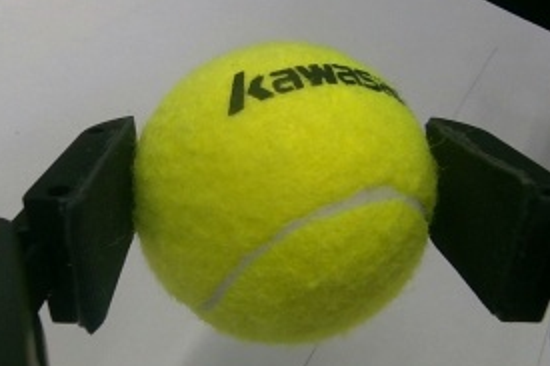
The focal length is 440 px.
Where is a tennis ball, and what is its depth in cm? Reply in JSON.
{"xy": [285, 181], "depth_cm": 6.5}
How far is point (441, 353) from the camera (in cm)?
20.4
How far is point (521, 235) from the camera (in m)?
0.074
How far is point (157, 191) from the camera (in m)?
0.075
